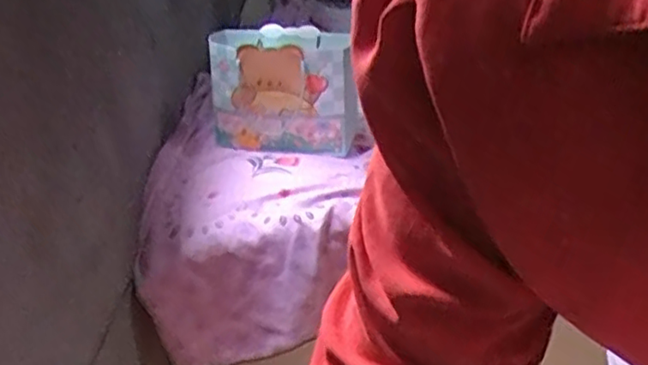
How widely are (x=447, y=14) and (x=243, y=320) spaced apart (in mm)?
849

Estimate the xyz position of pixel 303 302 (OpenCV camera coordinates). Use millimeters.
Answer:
(-31, 183, 1015)

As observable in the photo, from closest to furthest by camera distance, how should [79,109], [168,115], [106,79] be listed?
[79,109], [106,79], [168,115]

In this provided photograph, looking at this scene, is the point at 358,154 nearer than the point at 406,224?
No

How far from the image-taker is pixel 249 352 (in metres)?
1.027

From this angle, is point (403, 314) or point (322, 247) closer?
point (403, 314)

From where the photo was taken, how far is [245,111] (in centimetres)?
107.3

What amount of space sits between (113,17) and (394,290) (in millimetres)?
849

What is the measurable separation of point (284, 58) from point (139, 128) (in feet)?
0.834

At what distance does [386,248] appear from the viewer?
0.301 m

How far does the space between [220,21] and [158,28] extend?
0.508m

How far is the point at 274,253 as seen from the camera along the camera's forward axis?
0.972 metres

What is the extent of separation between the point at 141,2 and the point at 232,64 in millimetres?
258

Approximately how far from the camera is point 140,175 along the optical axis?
3.290 ft

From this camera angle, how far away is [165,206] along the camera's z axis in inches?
39.00

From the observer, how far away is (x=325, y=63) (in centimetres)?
102.0

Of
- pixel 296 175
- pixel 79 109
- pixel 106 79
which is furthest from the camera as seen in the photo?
pixel 296 175

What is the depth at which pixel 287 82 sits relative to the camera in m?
1.055

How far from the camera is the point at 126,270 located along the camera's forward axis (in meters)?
0.935

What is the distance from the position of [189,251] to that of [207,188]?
0.333 feet

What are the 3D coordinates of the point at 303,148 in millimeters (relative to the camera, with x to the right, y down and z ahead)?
(-35, -57, 1108)

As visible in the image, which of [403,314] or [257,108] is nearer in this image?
[403,314]

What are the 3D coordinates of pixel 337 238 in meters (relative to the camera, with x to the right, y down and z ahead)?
(0.019, 0.082, 0.965)
